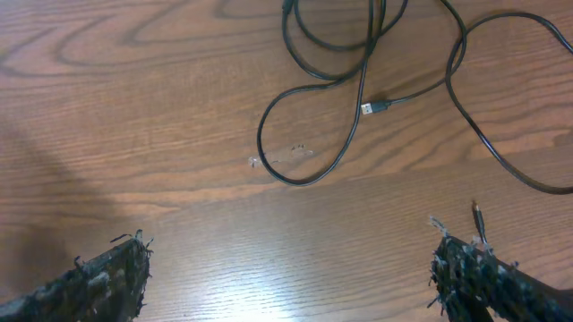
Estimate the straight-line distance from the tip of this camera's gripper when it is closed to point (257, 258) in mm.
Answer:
279

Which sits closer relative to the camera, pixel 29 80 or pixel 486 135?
pixel 486 135

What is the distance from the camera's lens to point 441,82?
0.36 m

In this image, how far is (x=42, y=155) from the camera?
395mm

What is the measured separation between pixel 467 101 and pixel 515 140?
0.238ft

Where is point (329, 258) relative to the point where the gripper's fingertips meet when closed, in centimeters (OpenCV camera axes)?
(5.5, 8.6, 25.6)

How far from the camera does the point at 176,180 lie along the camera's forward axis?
377mm

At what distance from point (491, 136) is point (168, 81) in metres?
0.42

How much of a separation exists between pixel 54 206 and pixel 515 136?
1.961 feet

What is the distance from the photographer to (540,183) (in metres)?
0.34

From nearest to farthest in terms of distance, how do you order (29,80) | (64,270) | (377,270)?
(377,270), (64,270), (29,80)

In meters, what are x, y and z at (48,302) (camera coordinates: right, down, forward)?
(-0.051, 0.031, 0.062)

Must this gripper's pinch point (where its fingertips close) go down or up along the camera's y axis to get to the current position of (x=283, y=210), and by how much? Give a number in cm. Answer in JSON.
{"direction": "down", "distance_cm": 2.9}

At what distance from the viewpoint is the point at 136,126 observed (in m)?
0.39

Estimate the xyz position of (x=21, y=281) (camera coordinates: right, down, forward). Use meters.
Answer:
(-0.344, 0.160, 0.378)

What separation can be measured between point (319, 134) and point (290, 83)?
7.7 centimetres

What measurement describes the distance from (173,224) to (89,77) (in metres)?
0.24

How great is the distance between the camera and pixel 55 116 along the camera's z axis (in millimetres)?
401

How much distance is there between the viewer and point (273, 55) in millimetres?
385

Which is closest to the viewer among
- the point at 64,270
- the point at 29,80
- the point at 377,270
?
the point at 377,270

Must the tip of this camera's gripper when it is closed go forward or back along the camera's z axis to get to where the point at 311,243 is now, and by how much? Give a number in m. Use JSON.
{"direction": "forward", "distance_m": 0.260}

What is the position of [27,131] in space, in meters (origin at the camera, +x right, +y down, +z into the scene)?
(-0.358, -0.038, 0.401)

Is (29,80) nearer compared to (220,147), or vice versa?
(220,147)

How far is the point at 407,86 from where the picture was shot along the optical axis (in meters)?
0.37

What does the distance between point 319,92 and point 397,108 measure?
10.0cm

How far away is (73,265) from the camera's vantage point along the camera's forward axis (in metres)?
0.38
